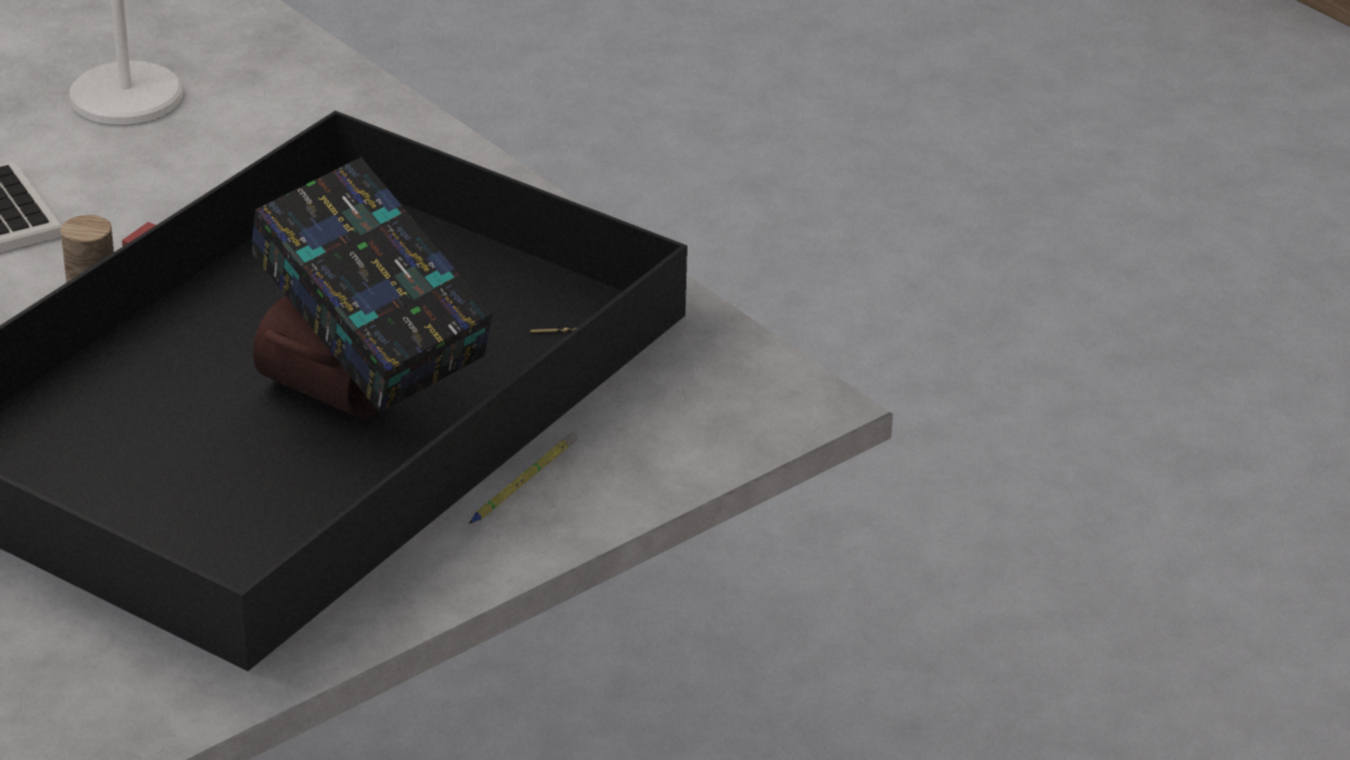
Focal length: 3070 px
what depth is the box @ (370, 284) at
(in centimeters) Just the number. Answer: 253
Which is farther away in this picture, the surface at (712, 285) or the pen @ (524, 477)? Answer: surface at (712, 285)
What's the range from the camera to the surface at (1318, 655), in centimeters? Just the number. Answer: 340
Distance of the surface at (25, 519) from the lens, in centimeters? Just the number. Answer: 242
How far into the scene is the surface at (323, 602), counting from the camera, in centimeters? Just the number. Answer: 241
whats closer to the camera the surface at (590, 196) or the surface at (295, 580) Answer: surface at (295, 580)
